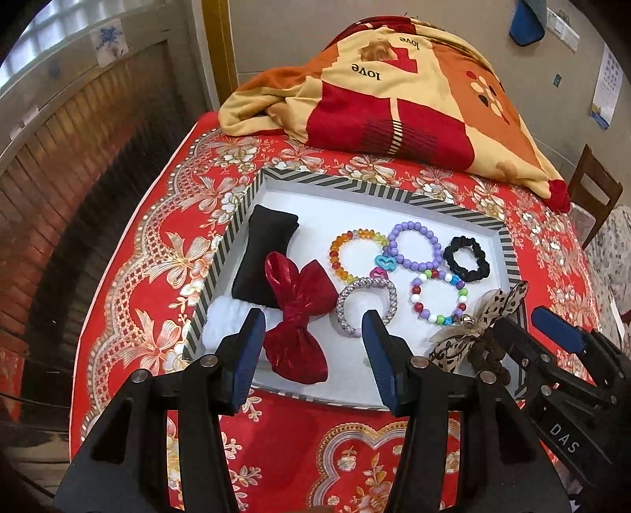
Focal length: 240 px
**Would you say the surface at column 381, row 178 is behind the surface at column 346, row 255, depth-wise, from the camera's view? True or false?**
true

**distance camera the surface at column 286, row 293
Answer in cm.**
Looks like 17.9 cm.

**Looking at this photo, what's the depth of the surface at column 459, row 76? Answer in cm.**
35.5 cm.

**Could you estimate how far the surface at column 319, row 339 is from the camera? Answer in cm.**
Roughly 21.0 cm.

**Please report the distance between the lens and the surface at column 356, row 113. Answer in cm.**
It's roughly 32.9 cm from the lens.

